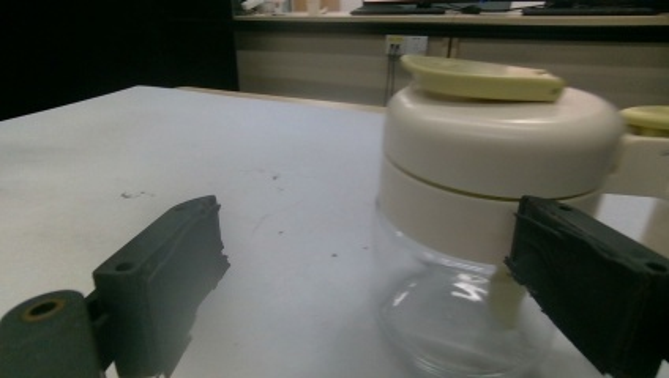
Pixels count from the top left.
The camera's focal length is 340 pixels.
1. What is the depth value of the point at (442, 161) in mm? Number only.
107
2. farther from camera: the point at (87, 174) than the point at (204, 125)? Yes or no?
no
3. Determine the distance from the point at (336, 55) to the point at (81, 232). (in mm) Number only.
1549
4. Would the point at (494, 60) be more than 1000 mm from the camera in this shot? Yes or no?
yes
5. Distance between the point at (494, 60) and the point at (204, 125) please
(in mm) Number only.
1314
